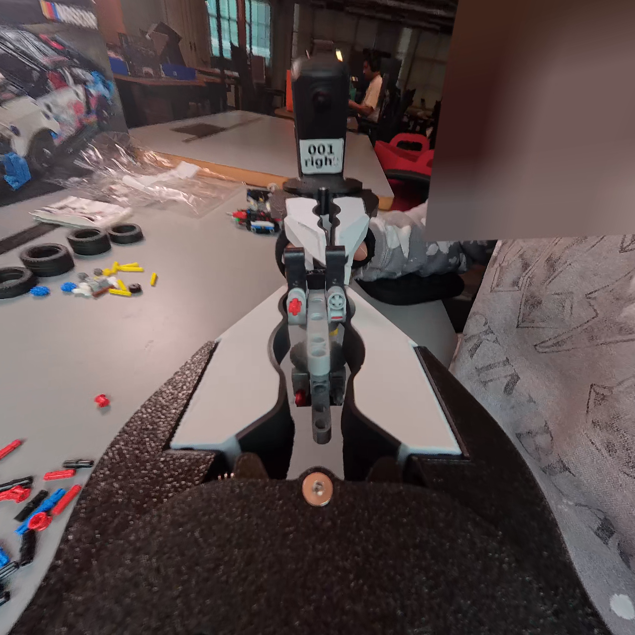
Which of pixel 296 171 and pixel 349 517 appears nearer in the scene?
pixel 349 517

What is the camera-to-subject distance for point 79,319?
274 mm

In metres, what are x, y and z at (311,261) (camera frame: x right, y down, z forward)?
(-0.004, -0.034, 0.160)

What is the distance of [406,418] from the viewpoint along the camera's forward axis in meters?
0.069

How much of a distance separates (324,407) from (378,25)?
6.899 metres

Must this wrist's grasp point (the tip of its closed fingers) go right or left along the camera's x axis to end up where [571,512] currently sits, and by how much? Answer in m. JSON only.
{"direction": "right", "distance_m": 0.159}

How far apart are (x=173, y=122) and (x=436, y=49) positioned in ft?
20.177

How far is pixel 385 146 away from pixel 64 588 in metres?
1.401

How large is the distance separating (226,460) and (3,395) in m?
0.266

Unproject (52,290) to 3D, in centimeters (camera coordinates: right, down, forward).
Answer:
(-29.6, -3.0, 29.8)

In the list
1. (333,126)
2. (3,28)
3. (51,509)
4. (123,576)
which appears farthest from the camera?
(3,28)

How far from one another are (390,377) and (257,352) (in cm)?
4.4

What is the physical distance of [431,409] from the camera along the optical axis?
0.236 ft

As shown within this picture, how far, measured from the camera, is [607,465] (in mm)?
149

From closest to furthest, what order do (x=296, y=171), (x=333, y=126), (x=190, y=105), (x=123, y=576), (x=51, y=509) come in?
(x=123, y=576) < (x=51, y=509) < (x=333, y=126) < (x=296, y=171) < (x=190, y=105)

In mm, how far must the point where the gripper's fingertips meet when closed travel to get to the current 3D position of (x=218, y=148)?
812

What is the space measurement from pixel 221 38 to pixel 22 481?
5.985 m

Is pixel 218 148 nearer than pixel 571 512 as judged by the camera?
No

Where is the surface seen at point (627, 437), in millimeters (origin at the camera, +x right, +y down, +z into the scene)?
(165, 64, 142)

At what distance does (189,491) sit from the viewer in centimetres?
5.1

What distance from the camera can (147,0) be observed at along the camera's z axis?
2986 millimetres

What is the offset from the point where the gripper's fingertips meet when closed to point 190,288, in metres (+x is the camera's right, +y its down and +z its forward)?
(-0.161, -0.023, 0.184)

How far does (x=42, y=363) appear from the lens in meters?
0.231

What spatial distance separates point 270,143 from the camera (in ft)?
3.063

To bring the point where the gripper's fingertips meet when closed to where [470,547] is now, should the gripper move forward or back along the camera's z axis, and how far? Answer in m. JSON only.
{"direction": "back", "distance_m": 0.108}

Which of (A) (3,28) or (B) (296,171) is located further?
(B) (296,171)

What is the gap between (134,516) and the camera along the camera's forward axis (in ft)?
0.167
